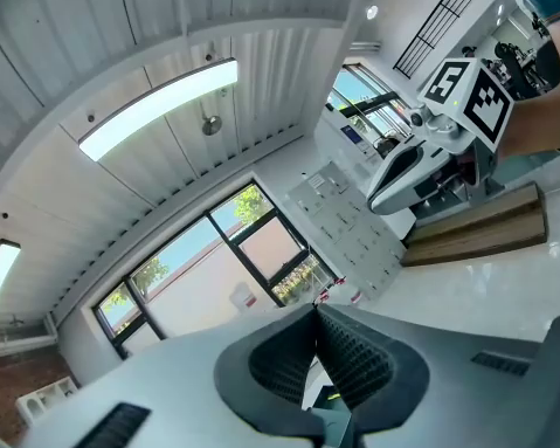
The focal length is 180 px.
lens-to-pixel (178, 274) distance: 3.99 m
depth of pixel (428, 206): 3.52 m
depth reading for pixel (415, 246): 3.16 m
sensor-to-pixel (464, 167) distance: 0.16 m
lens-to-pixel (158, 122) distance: 2.16 m
